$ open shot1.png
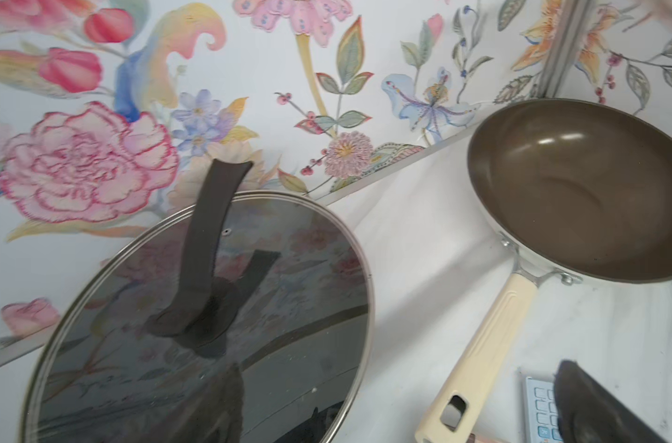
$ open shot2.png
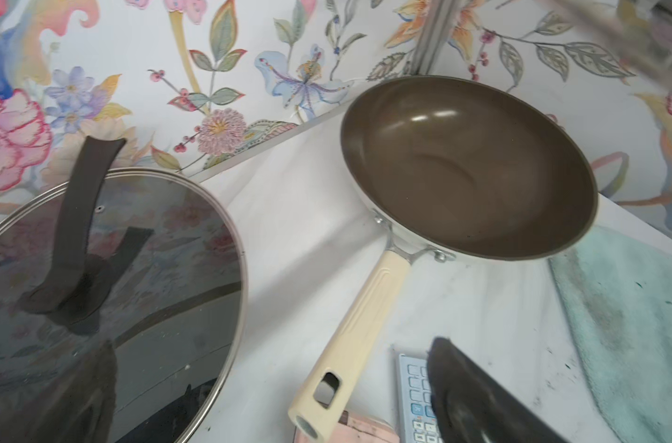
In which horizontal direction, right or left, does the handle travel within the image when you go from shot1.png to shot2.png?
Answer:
left
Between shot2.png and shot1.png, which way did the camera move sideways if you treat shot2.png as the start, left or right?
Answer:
left
